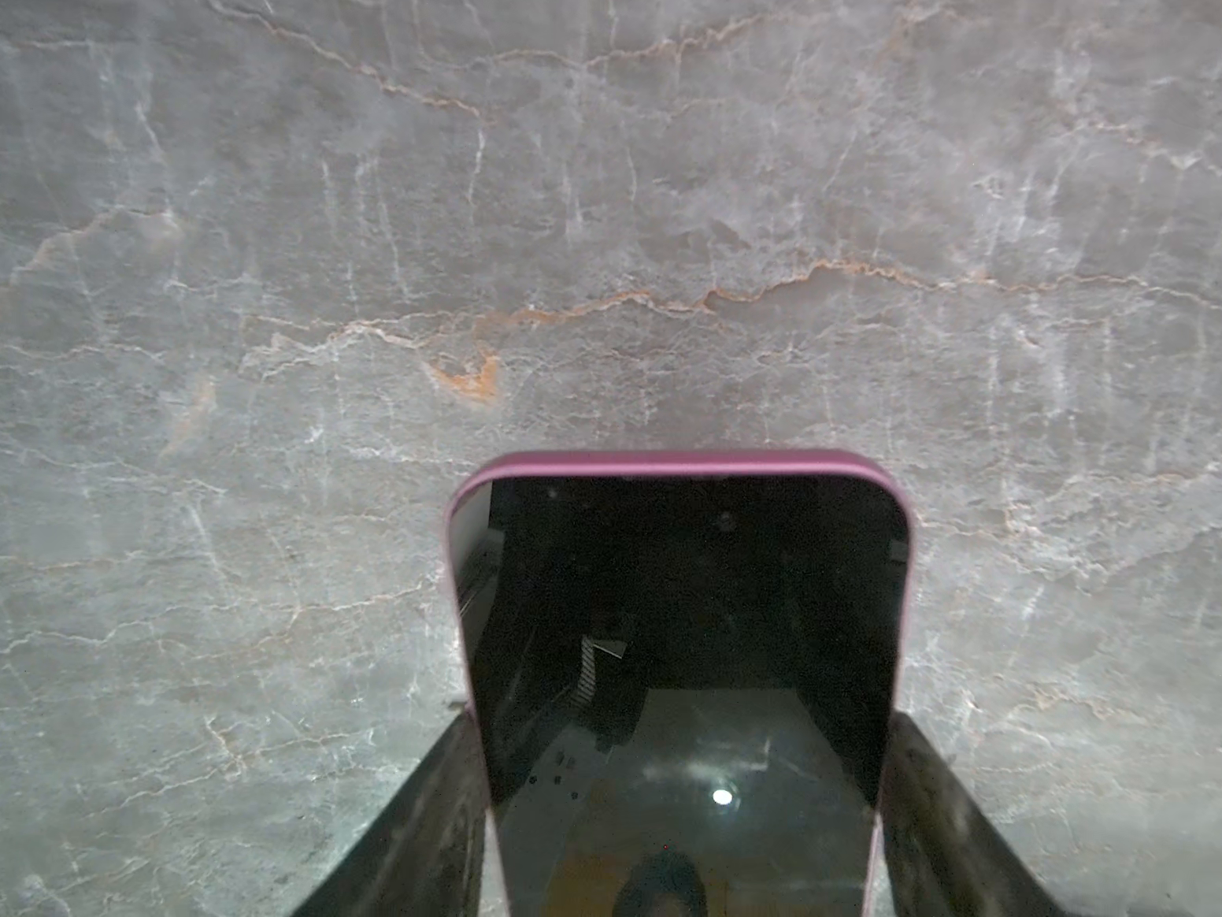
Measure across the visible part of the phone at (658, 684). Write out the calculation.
True span ≈ 7.3 cm
Endpoints: (470, 686), (895, 683)
Span in pixels = √((895 − 470)² + (686 − 683)²) = 425 px
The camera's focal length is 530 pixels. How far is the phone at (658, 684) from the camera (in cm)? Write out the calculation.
Depth = focal length × true span / span in pixels = 530 × 7.3 / 425 = 9.1 cm
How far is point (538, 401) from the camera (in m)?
0.150
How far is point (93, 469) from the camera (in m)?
0.146
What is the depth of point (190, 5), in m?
0.123
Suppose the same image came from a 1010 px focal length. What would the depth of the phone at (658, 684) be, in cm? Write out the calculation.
Depth = focal length × true span / span in pixels = 1010 × 7.3 / 425 = 17.3 cm
